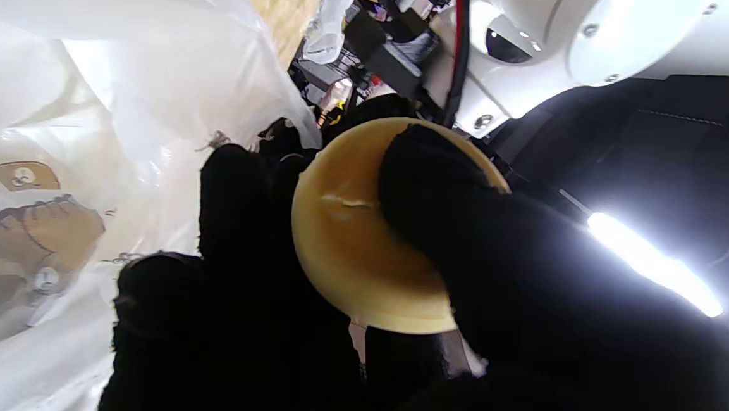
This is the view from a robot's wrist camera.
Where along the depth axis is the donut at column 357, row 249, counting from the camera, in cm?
~8.8 cm.
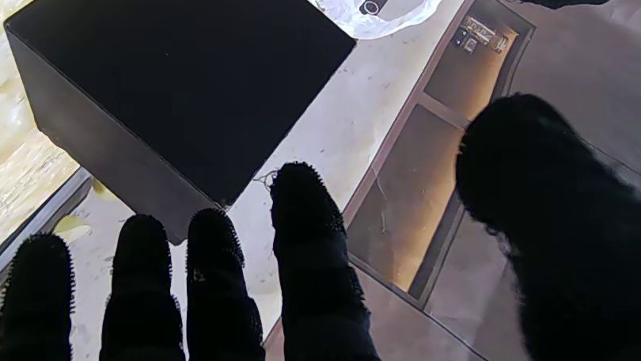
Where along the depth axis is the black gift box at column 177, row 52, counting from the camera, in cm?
~21.6 cm.
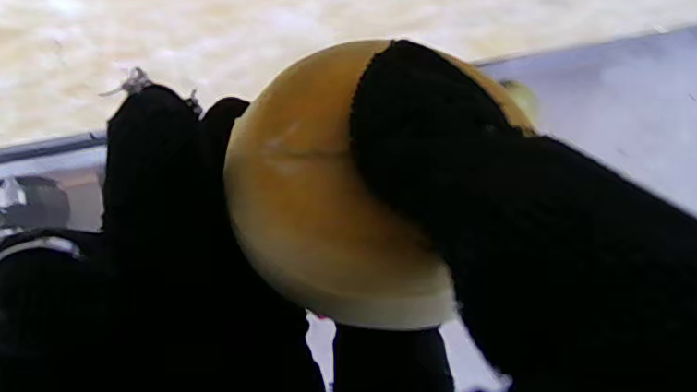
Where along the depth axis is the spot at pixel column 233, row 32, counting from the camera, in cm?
~24.5 cm.
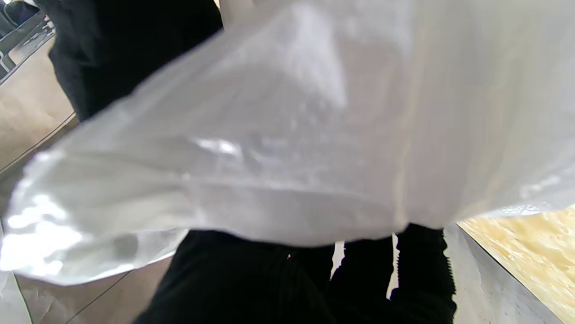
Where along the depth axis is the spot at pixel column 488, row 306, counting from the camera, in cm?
~49.5 cm.
